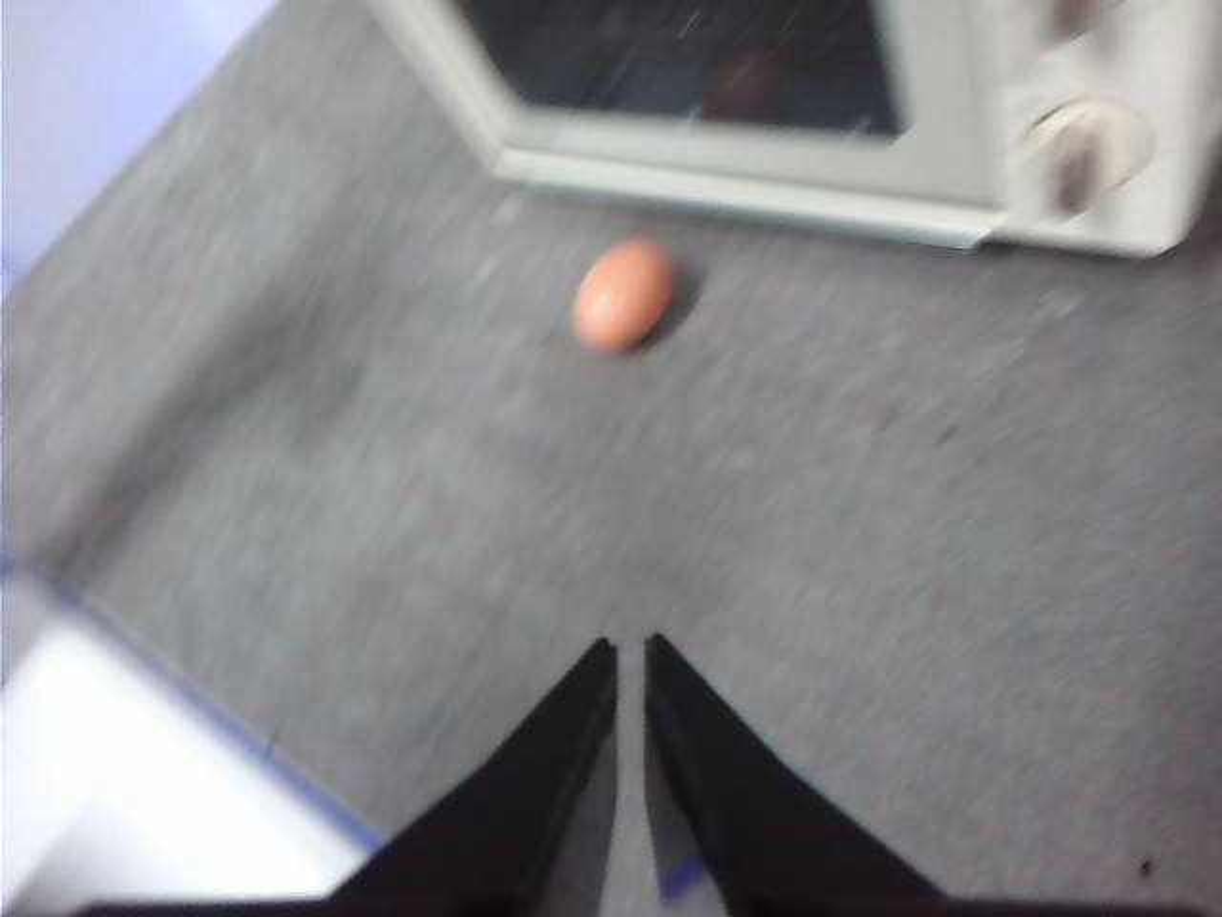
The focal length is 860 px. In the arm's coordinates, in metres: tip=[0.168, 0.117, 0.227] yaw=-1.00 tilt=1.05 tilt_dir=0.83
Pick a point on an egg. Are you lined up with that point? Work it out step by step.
Egg: pixel (625, 291)
Spot straight below the gripper: (884, 893)
Gap right in the picture ≈ -0.071 m
Gap up in the picture ≈ 0.260 m
Picture right, in the arm's axes = (cos(yaw), sin(yaw)) = (cos(-1.00), sin(-1.00)) = (0.540, -0.841)
Picture up, in the arm's axes = (-sin(yaw), cos(yaw)) = (0.841, 0.540)
Move = gap right × picture right + gap up × picture up = -0.071 × (0.540, -0.841) + 0.260 × (0.841, 0.540) = (0.180, 0.200) m
New position = tip + move = (0.168, 0.117) + (0.180, 0.200) = (0.348, 0.317) m
Length of the move = √(0.180² + 0.200²) = 0.269 m
Lined up (within 0.02 m)? 0.269 ≥ 0.02, so no
